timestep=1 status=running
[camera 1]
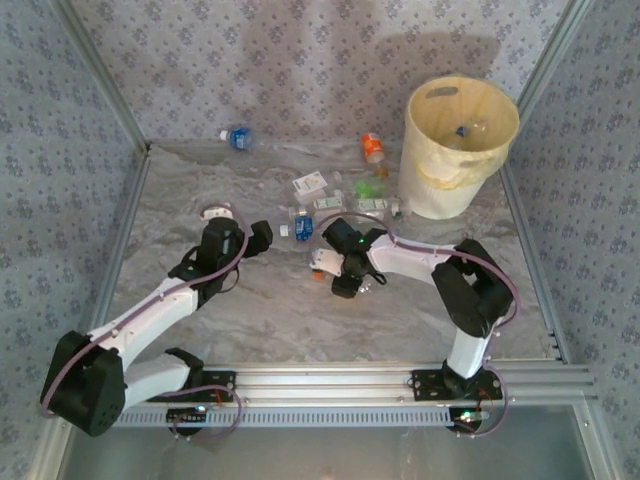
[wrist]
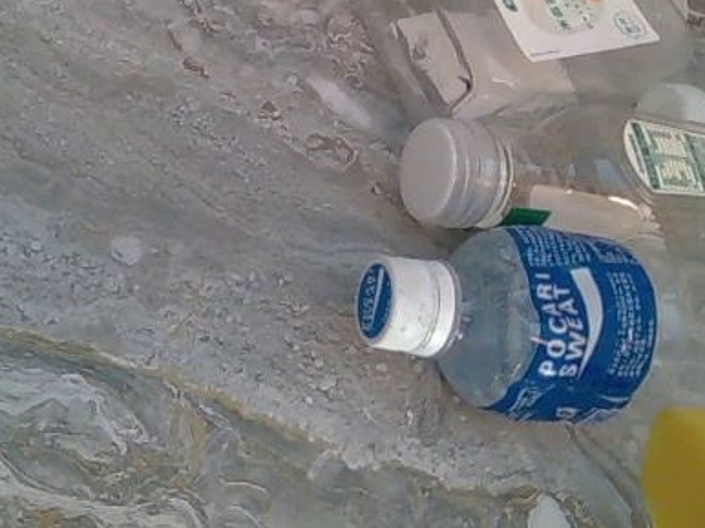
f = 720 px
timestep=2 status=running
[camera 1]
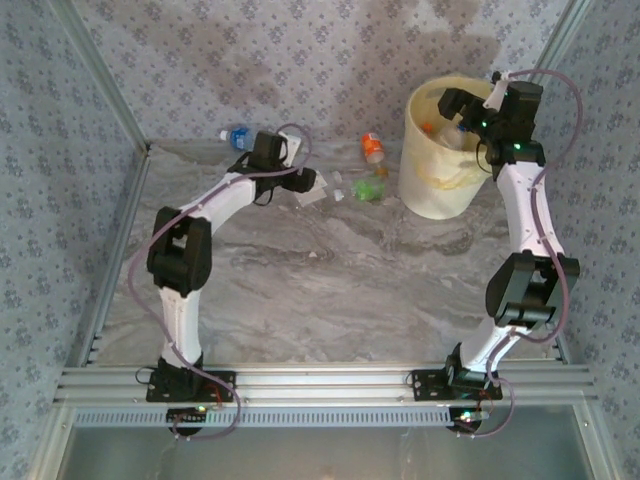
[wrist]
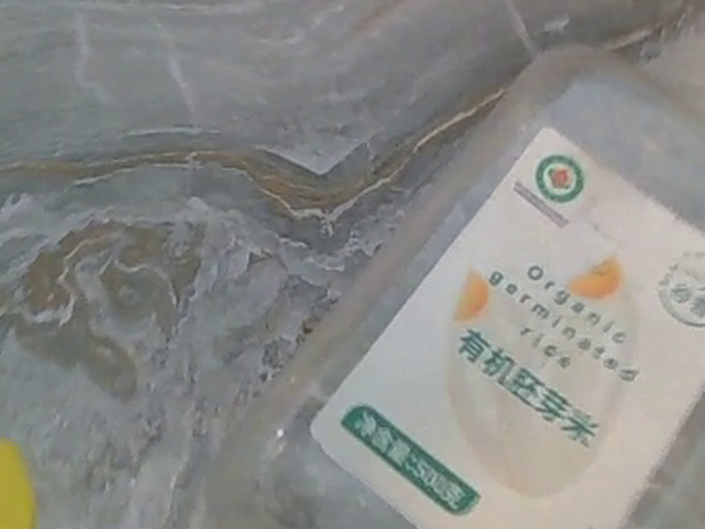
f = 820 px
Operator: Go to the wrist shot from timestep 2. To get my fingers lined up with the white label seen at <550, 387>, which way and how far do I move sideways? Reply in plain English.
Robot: 26 mm to the right.
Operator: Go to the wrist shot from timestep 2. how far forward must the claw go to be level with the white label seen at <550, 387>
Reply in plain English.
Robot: Approx. 64 mm.
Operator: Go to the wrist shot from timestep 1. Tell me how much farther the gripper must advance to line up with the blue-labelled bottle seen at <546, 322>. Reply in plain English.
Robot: 110 mm along the approach axis.
